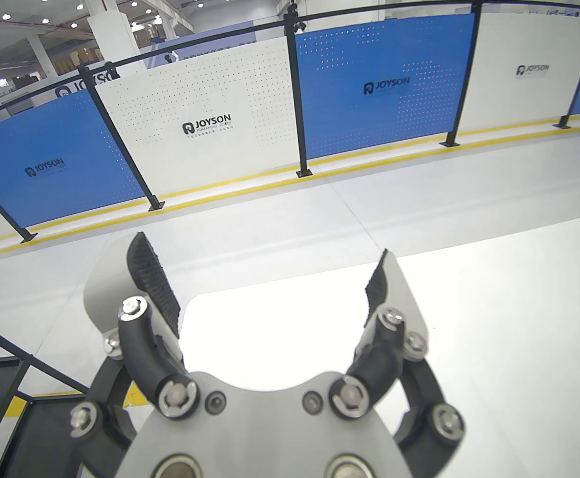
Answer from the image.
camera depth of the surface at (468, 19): 1.6 metres.
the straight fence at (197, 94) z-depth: 1.6 metres.
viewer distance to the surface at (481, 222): 1.4 metres.
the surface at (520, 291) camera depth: 0.4 metres.
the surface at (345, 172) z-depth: 2.0 metres.
